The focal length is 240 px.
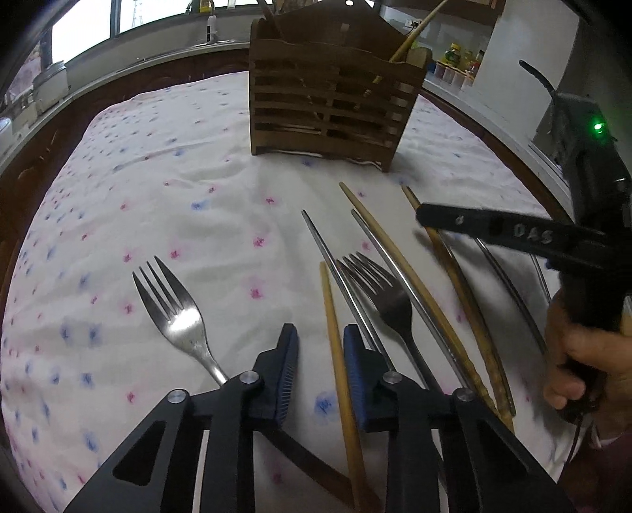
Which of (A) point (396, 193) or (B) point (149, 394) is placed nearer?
(B) point (149, 394)

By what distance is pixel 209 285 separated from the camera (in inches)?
5.24

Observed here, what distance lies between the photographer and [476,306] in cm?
15.4

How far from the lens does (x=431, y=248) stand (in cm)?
17.9

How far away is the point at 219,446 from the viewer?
0.05m

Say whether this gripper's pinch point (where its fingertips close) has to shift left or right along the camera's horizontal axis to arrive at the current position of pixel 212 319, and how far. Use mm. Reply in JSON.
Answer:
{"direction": "left", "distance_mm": 59}

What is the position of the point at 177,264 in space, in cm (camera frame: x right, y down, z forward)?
(-9.1, -0.3, 13.6)

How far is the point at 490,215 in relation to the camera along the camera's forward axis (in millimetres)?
101

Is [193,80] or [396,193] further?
[193,80]

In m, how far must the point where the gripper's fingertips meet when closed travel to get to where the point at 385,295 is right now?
0.04

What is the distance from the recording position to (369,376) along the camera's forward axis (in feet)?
0.27

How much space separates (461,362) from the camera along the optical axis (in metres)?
0.13

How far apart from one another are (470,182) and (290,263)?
0.26 m

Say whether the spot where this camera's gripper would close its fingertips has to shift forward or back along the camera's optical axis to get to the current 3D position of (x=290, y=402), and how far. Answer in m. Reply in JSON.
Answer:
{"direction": "back", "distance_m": 0.023}

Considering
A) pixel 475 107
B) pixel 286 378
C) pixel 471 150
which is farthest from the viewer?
pixel 475 107

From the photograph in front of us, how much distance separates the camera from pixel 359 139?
0.20m

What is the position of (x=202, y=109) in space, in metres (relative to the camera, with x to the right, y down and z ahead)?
(-0.173, -0.234, 0.271)

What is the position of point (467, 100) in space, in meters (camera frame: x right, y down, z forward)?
(0.442, -0.510, 0.499)

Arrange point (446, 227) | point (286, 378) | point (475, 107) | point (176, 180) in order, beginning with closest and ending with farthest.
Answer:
1. point (286, 378)
2. point (446, 227)
3. point (176, 180)
4. point (475, 107)

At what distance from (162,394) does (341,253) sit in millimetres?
138

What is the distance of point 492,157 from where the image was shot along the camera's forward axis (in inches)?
13.78

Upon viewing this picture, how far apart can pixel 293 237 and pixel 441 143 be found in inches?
12.25

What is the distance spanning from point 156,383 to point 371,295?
132 millimetres

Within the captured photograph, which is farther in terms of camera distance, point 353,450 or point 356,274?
point 356,274

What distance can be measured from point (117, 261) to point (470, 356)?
25.1 cm

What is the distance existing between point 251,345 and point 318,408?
0.155ft

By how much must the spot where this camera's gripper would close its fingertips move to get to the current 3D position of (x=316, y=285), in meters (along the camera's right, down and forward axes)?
(-0.002, -0.025, 0.015)
